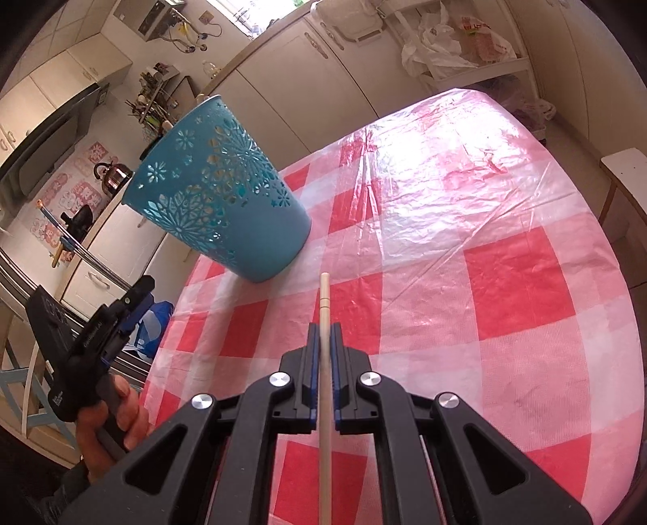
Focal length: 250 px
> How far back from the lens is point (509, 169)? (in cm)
It's 13.7 cm away.
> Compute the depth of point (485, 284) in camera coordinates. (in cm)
The depth is 11.4 cm.
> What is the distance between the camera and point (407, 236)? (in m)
The camera is 0.168 m from point (407, 236).
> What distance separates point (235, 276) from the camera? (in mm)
It's 290 mm away.
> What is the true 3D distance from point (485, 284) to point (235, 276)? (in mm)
It comes to 263 mm.
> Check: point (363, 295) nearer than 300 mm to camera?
yes
